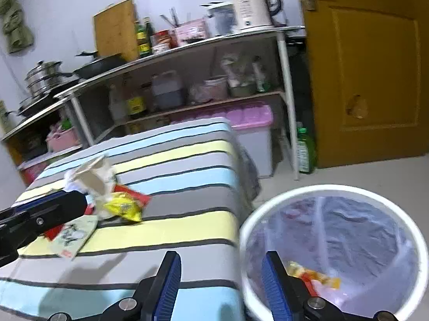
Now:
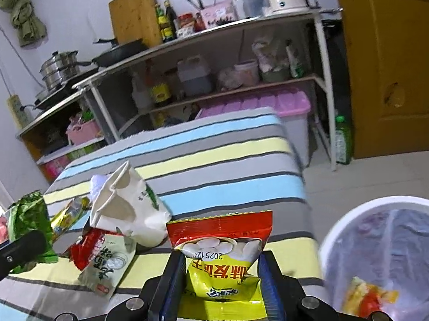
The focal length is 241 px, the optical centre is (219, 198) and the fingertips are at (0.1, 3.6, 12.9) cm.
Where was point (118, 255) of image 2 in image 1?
[82, 229]
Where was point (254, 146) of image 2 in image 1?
[199, 147]
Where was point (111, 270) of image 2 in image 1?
[75, 239]
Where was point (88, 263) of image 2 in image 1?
[57, 236]
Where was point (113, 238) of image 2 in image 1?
[80, 217]
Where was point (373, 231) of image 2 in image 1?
[302, 217]
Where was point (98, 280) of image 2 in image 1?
[64, 247]
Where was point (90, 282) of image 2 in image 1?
[57, 250]
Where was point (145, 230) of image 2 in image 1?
[104, 209]
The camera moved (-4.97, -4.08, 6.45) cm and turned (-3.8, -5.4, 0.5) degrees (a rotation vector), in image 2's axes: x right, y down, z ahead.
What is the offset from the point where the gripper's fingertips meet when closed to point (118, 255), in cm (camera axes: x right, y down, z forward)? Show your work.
Same point in image 1: (82, 229)
Lens distortion: noticeable, but triangulation still works here
Without the rotation = (82, 229) rotated by (3.8, 5.4, -0.5) degrees = (112, 213)
Parallax in y = 213 - 255 = -42 px
Pixels from centre = 213 - 198 = 15 px
Depth = (focal length * move down - pixels from centre * move ahead) / parallax = (241 * (-4.08) - 15 * 6.45) / (-42) = (-983.28 - 96.75) / (-42) = -1080.03 / (-42) = 25.7 cm
Right of the camera ≈ -11.8 cm
Down from the camera ≈ 6.6 cm
From the fingertips = (right, down, depth) - fingertips = (-11.8, 6.6, 25.7) - (0.1, 3.6, 12.9) = (-11.9, 3.0, 12.8) cm
Between the fingers? no
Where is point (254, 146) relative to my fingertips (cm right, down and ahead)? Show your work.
Same point in image 1: (199, 147)
Lens distortion: small
Without the rotation = (199, 147) rotated by (3.8, 5.4, -0.5) degrees = (221, 130)
Parallax in x = 221 - 254 = -33 px
Pixels from centre = 221 - 219 = 2 px
Depth = (focal length * move right - pixels from centre * move ahead) / parallax = (241 * (-4.97) - 2 * 6.45) / (-33) = (-1197.77 - 12.9) / (-33) = -1210.67 / (-33) = 36.7 cm
Right of the camera ≈ 5.5 cm
Down from the camera ≈ -8.2 cm
From the fingertips = (right, down, depth) - fingertips = (5.5, -8.2, 36.7) - (0.1, 3.6, 12.9) = (5.4, -11.8, 23.8) cm
Between the fingers? no
